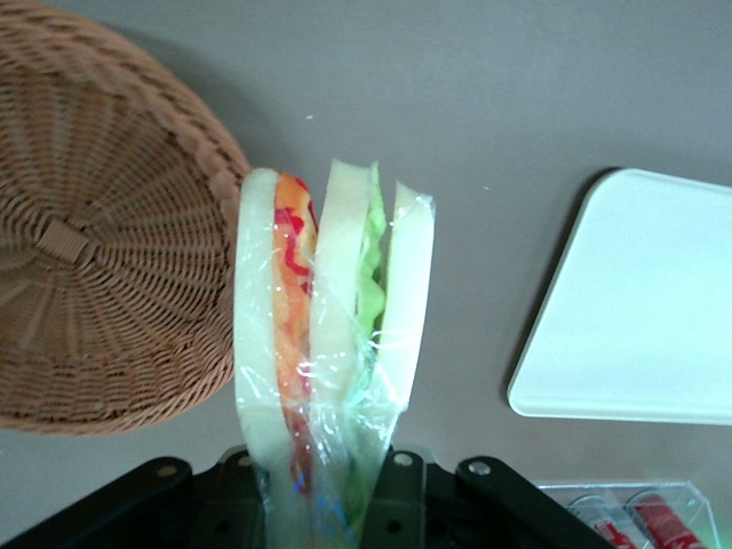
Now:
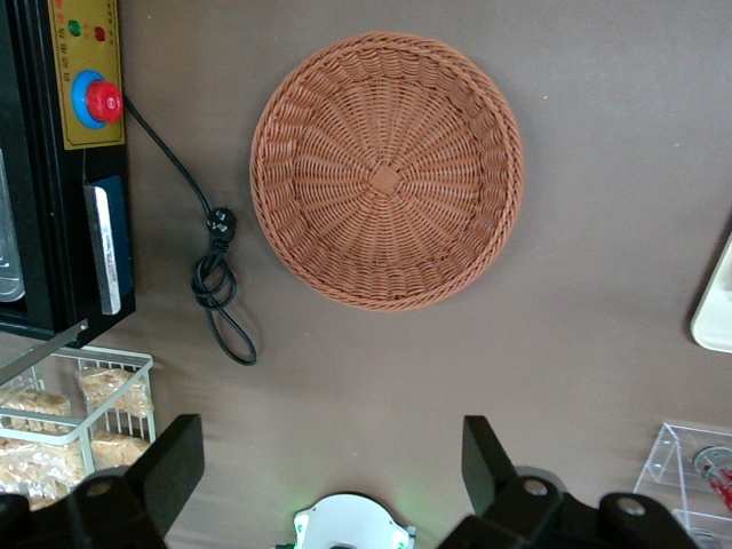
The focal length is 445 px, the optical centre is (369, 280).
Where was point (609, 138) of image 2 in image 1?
[401, 179]
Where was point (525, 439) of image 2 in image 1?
hidden
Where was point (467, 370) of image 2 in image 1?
hidden
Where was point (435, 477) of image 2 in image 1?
out of view
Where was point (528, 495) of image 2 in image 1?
on the gripper
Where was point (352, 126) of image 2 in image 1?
out of view
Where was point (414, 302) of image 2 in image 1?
[139, 420]
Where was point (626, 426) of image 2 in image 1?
hidden
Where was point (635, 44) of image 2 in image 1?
[425, 48]
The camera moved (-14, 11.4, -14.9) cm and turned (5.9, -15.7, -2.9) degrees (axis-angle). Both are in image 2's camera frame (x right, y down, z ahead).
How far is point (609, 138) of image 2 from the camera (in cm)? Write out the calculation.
Same point in image 1: (401, 179)
Lens distortion: small
With the camera's turn undone = (401, 179) rotated by (-5.9, 15.7, 2.9) degrees = (532, 227)
Disparity in y = 227 - 138 = 89 px
Pixels from centre = 227 - 280 = -53 px
Depth = (focal length · move down - pixels from centre · move ahead) / disparity = (445 · 11.4 - (-53) · (-14.9)) / 89 = (5073 - 789.7) / 89 = 4283.3 / 89 = 48.1 cm
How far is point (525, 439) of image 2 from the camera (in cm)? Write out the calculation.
Same point in image 1: hidden, so can't triangulate
Depth by eye ≈ 63.3 cm
